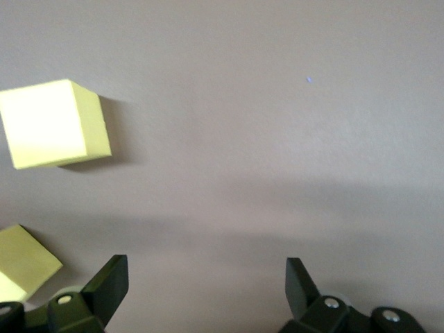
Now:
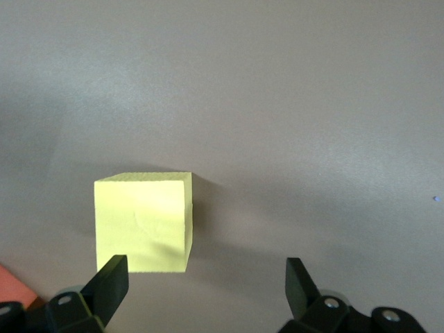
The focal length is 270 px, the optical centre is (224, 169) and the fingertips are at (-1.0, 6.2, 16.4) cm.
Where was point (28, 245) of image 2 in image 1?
out of view
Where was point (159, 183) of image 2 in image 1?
[50, 85]
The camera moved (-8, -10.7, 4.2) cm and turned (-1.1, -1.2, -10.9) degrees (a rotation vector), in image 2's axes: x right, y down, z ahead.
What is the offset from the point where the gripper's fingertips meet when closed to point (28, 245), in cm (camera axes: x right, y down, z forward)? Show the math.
In image 1: out of view, so can't triangulate
Estimated depth ≈ 24.0 cm
Right of the camera ≈ -17.6 cm
Down from the camera ≈ 6.9 cm
From the fingertips = (right, down, depth) − fingertips = (-17.6, 6.9, 24.0) − (-1.0, 6.2, 16.4) = (-16.6, 0.7, 7.6) cm
Between the fingers? no
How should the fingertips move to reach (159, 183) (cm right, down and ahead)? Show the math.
In image 1: (50, 85)
Lens distortion: small
Without the rotation = (50, 85) rotated by (1.1, 1.2, 10.9) degrees = (76, 50)
Shift in y = 50 − 183 = -133 px
Pixels from centre = 50 − 169 = -119 px
Depth = (focal length × move down − pixels from centre × move ahead) ÷ shift = (270 × (-10.7) − (-119) × 4.2) ÷ (-133) = (-2889 − (-499.8)) ÷ (-133) = -2389.2 ÷ (-133) = 18.0 cm
Right of the camera = (x − centre x) × depth ÷ focal length = (159 − 224) × 18.0 ÷ 270 = -4.3 cm
Down from the camera = (y − centre y) × depth ÷ focal length = (183 − 169) × 18.0 ÷ 270 = 0.9 cm
From the fingertips = (right, down, depth) − fingertips = (-4.3, 0.9, 18.0) − (-1.0, 6.2, 16.4) = (-3.3, -5.3, 1.6) cm
Between the fingers? no
